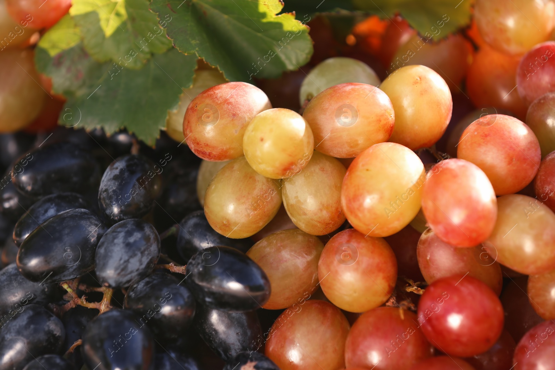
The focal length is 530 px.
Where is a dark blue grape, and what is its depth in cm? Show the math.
Pixel: (61, 247)
Endpoints: (22, 274), (100, 221)
Size in pixels = sqrt((100 - 22)^2 + (274 - 221)^2) = 94 px
Actual size ≈ 2.3 cm
Depth = focal length * actual size / size in pixels = 530 * 2.3 / 94 = 13.0 cm
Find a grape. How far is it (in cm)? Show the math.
Pixel: (382, 189)
Endpoints: (363, 233), (401, 146)
Size in pixels = sqrt((401 - 363)^2 + (233 - 146)^2) = 95 px
Actual size ≈ 2.2 cm
Depth = focal length * actual size / size in pixels = 530 * 2.2 / 95 = 12.3 cm
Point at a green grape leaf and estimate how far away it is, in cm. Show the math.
Pixel: (117, 89)
Endpoints: (37, 69), (179, 94)
Size in pixels = sqrt((179 - 37)^2 + (94 - 69)^2) = 144 px
Actual size ≈ 4.8 cm
Depth = focal length * actual size / size in pixels = 530 * 4.8 / 144 = 17.7 cm
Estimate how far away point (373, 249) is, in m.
0.125
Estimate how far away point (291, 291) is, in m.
0.133
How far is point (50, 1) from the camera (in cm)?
16.4
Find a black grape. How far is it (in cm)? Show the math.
Pixel: (56, 170)
Endpoints: (11, 174), (98, 167)
Size in pixels = sqrt((98 - 11)^2 + (174 - 167)^2) = 87 px
Actual size ≈ 2.6 cm
Depth = focal length * actual size / size in pixels = 530 * 2.6 / 87 = 15.8 cm
